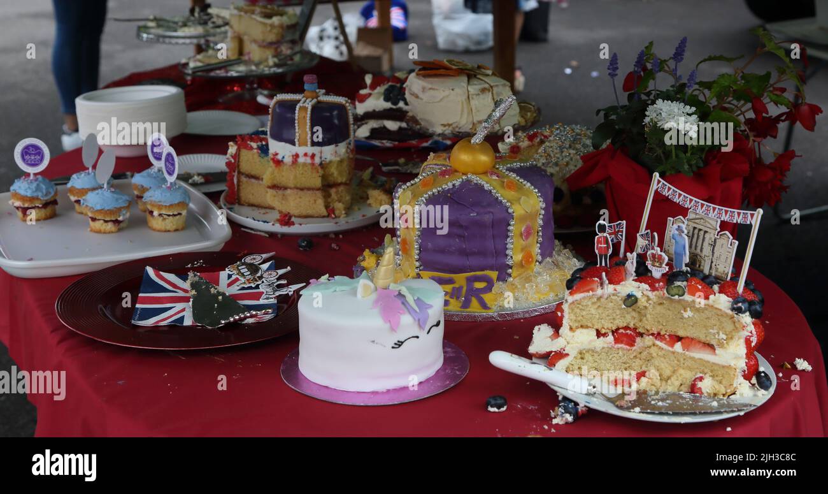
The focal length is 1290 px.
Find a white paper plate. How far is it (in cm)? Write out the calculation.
Position in the image: (665, 418)
Opposite edges: (551, 388), (772, 394)
Size in the image = sqrt((772 - 551)^2 + (394 - 388)^2) = 221 px
Physical size ≈ 23.0 cm
Distance = focal length * physical size / size in the image = 1290 * 23.0 / 221 = 134.3 cm
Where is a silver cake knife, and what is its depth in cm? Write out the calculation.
Position in the image: (620, 400)
Opposite edges: (488, 361), (752, 408)
Size in the image = sqrt((752 - 488)^2 + (408 - 361)^2) = 268 px
Physical size ≈ 28.5 cm
Distance = focal length * physical size / size in the image = 1290 * 28.5 / 268 = 137.2 cm
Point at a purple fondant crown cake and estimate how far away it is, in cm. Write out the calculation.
Position in the image: (474, 228)
Opposite edges: (399, 248), (551, 204)
Size in the image = sqrt((551 - 399)^2 + (248 - 204)^2) = 158 px
Physical size ≈ 19.6 cm
Distance = focal length * physical size / size in the image = 1290 * 19.6 / 158 = 160.0 cm
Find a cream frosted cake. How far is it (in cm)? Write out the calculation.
Position in the image: (656, 331)
Opposite edges: (537, 326), (762, 339)
Size in the image = sqrt((762 - 537)^2 + (339 - 326)^2) = 225 px
Physical size ≈ 24.6 cm
Distance = focal length * physical size / size in the image = 1290 * 24.6 / 225 = 141.0 cm
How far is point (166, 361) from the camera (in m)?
1.476
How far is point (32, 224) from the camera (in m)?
1.862
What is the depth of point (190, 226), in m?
1.897
